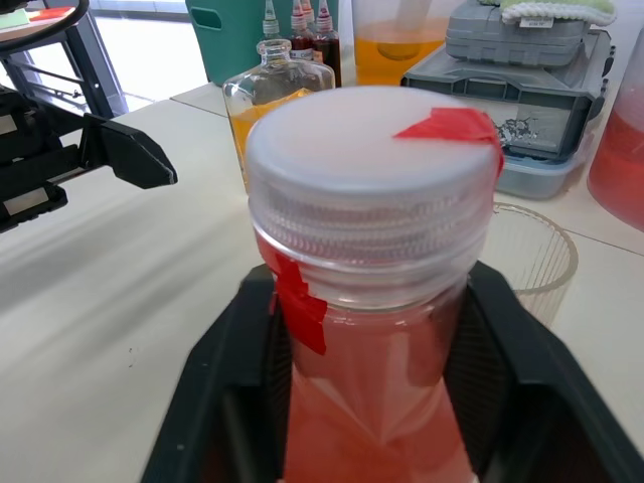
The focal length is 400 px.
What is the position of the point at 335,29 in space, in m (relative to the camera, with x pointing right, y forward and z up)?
(0.020, 0.591, 0.311)

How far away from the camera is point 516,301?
66mm

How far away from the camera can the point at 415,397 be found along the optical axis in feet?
0.257

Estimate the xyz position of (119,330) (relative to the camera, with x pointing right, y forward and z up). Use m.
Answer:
(-0.143, 0.277, -0.066)

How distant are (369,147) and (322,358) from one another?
3.8cm

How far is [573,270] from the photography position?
0.167m

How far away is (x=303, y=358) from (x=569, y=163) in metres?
0.364

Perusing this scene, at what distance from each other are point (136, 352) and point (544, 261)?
0.252 metres

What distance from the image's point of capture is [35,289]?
0.314 m

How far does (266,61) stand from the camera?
0.339m

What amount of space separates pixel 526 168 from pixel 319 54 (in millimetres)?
329

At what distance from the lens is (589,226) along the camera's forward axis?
0.329 metres

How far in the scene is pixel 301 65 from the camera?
0.343m

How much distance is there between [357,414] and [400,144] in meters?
0.053

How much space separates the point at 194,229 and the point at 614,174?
14.29 inches

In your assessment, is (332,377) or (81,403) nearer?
(332,377)

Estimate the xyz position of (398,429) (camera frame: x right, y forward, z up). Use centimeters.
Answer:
(1.6, 8.3, -4.0)

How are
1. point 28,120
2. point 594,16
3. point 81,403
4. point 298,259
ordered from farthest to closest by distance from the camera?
point 594,16, point 81,403, point 28,120, point 298,259

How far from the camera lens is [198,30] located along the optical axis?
0.615 meters

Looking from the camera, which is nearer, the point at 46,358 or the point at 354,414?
the point at 354,414

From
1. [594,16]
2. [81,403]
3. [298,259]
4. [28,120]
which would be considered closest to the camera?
[298,259]

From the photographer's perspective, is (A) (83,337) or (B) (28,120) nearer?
(B) (28,120)

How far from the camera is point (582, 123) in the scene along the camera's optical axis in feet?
1.093
